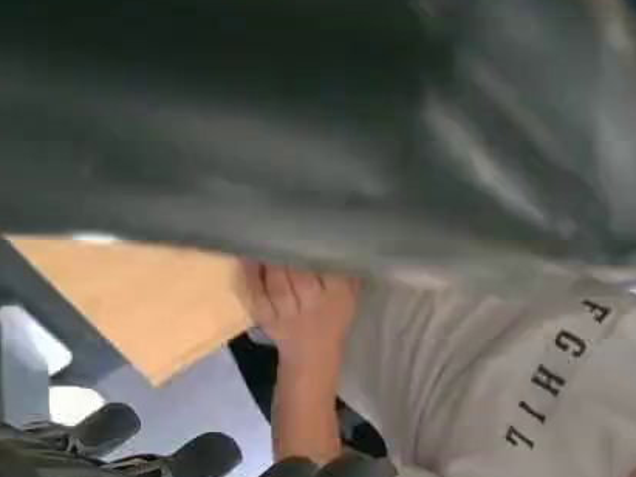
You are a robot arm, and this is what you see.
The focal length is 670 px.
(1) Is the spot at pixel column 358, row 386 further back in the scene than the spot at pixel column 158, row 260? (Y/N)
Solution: Y.
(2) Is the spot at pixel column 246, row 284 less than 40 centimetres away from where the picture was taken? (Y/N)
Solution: N.
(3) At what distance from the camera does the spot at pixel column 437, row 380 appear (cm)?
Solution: 86.6
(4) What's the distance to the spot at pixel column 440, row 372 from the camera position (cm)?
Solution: 86.6
